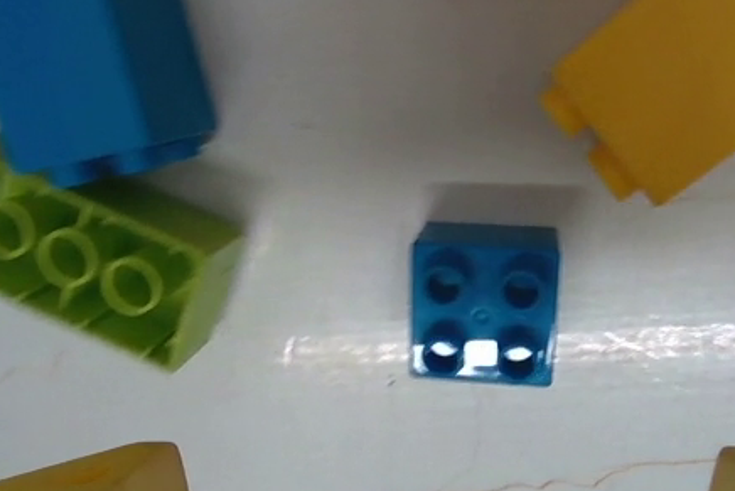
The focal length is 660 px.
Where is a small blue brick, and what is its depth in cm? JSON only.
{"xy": [482, 306], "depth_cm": 14.1}
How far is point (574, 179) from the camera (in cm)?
15.1
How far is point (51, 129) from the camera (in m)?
0.131
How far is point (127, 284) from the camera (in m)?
0.151
